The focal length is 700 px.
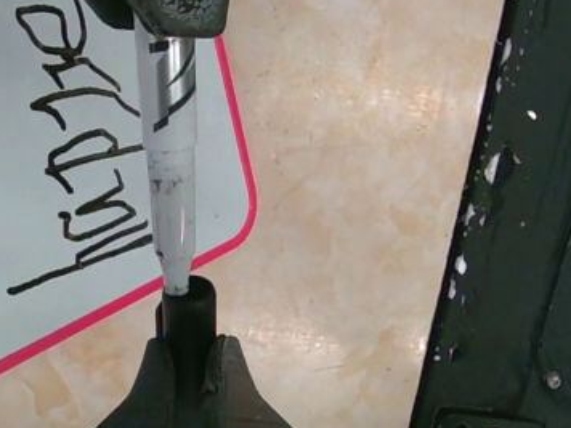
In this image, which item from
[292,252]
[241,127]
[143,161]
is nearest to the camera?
[143,161]

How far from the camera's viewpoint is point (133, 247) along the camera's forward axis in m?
0.33

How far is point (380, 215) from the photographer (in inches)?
16.92

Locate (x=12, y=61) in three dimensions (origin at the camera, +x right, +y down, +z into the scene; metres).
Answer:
(-0.114, -0.063, 0.280)

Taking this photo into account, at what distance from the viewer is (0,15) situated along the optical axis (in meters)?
0.28

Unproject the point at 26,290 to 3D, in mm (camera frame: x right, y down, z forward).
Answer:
(-112, 33, 287)

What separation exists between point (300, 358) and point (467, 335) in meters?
0.11

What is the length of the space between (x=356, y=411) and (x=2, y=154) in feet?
0.96

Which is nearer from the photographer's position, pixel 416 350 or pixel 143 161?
pixel 143 161

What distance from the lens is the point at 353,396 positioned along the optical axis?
1.511 ft

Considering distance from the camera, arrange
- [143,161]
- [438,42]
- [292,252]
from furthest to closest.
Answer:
[292,252], [438,42], [143,161]

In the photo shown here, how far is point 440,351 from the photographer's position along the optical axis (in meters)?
0.46

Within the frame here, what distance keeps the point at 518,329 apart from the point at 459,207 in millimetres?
88

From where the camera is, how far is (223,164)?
37.1cm

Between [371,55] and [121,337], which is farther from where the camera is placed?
[121,337]

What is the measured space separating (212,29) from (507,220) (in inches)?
13.92

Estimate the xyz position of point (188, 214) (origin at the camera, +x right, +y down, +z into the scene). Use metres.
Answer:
(-0.018, 0.000, 0.127)

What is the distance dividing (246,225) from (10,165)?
142 mm

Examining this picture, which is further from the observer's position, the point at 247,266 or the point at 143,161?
the point at 247,266

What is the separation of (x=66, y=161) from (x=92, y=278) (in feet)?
0.18

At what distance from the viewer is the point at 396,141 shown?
1.373 feet

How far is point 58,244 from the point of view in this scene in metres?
0.30

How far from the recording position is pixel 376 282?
44.1 centimetres
